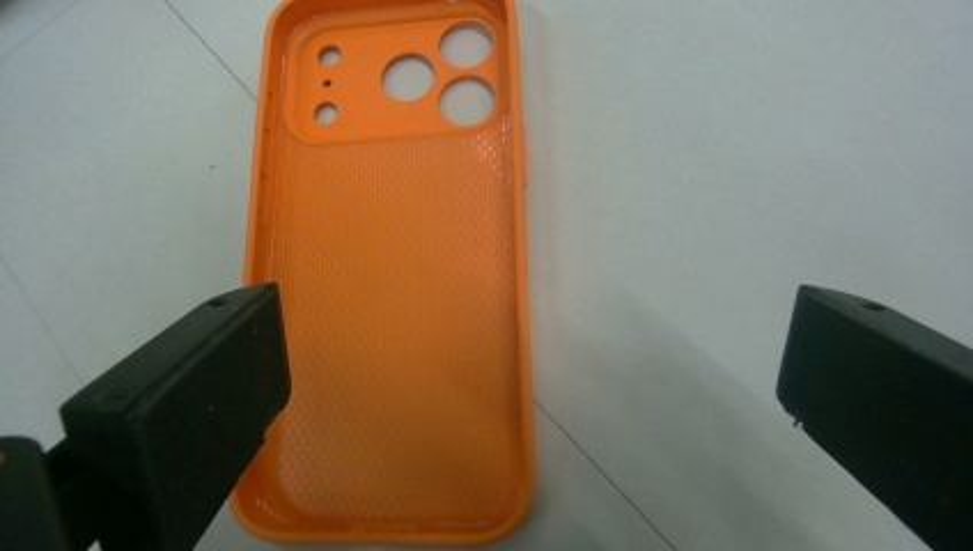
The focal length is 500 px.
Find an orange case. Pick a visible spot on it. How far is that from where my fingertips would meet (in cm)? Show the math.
Where the fingertips would meet: pixel (525, 304), depth ~ 11.2 cm
Orange case: pixel (391, 288), depth ~ 13.9 cm
Forward = object depth - fingertip depth = 13.9 - 11.2 = 2.7 cm
Right of the fingertips ~ -3.5 cm
Down from the fingertips ~ -0.3 cm
Total distance = sqrt(forward**2 + right**2 + down**2) = sqrt(2.7**2 + (-3.5)**2 + (-0.3)**2) = 4.4 cm
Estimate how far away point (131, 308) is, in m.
0.147
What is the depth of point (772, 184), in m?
0.135
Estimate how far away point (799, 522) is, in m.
0.115
